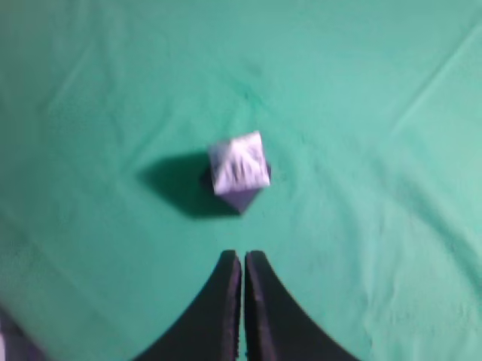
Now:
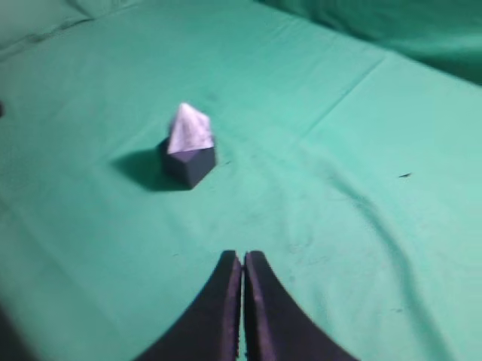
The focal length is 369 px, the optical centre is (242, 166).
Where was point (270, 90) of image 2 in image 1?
[334, 58]
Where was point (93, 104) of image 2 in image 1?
[103, 77]
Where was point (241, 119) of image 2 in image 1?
[296, 111]
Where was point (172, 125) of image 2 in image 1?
[218, 159]
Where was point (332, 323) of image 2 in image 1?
out of view
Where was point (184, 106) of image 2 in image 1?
[233, 142]
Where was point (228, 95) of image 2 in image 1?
[277, 65]
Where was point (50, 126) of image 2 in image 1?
[56, 115]
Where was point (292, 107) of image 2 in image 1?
[364, 91]
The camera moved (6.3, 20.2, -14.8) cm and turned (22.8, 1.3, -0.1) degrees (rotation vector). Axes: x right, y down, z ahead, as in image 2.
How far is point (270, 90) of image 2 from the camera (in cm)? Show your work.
Same point in image 1: (334, 58)
Lens distortion: small
Without the rotation = (334, 58) rotated by (-22.8, -1.3, 0.1) degrees = (322, 208)
Shift in y = 208 − 90 = 118 px
Pixels from centre = 208 − 166 = 42 px
Depth = (focal length × move down − pixels from centre × move ahead) ÷ shift = (369 × 20.2 − 42 × (-14.8)) ÷ 118 = (7453.8 − (-621.6)) ÷ 118 = 8075.4 ÷ 118 = 68.4 cm
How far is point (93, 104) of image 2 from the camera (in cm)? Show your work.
Same point in image 1: (103, 77)
Lens distortion: small
Without the rotation = (103, 77) rotated by (-22.8, -1.3, 0.1) degrees = (96, 226)
Shift in y = 226 − 104 = 122 px
Pixels from centre = 226 − 166 = 60 px
Depth = (focal length × move down − pixels from centre × move ahead) ÷ shift = (369 × 20.2 − 60 × (-14.8)) ÷ 122 = (7453.8 − (-888)) ÷ 122 = 8341.8 ÷ 122 = 68.4 cm
